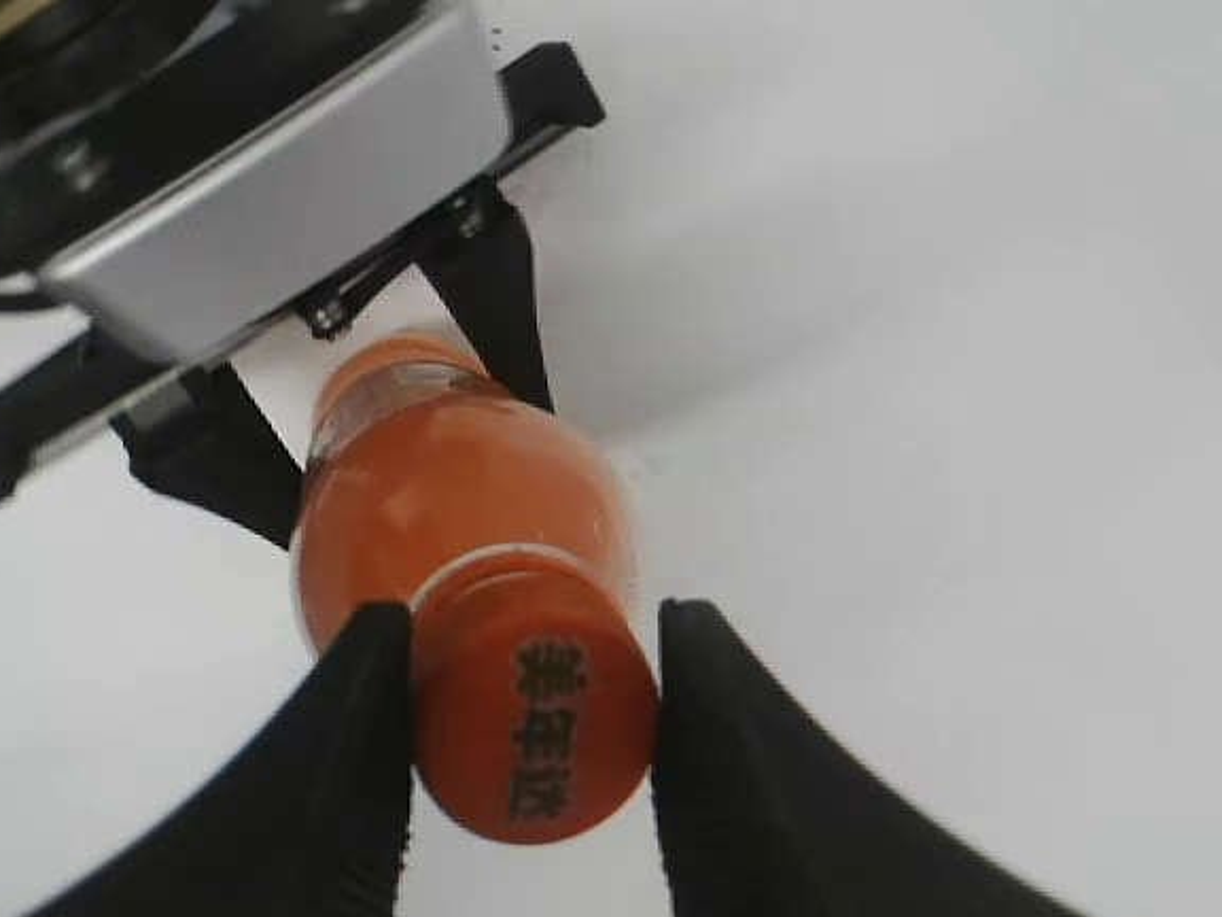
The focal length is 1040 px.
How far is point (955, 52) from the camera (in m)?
0.365
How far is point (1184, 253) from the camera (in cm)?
39.2
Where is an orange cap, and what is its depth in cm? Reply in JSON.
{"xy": [531, 688], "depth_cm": 10.8}
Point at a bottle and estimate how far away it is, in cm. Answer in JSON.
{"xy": [455, 504], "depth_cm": 14.3}
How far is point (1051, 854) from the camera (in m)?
0.424
